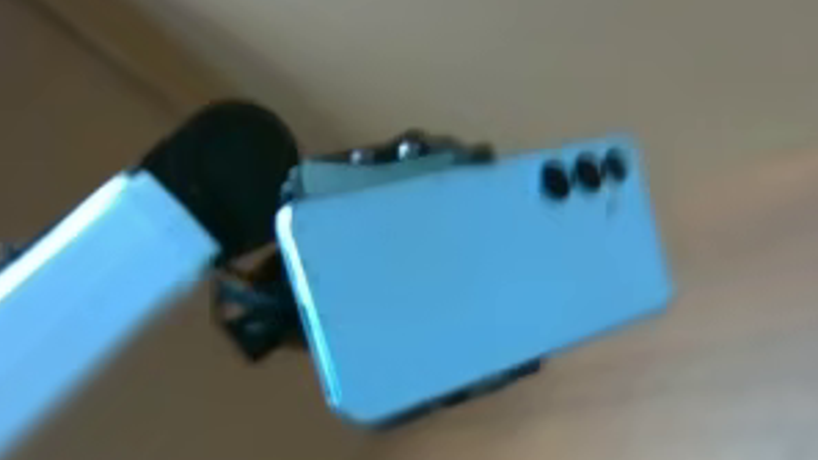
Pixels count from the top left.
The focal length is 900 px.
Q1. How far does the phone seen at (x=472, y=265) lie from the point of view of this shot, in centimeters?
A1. The phone seen at (x=472, y=265) sits about 30.4 centimeters away.

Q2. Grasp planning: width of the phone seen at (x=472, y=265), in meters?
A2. About 0.073 meters across.

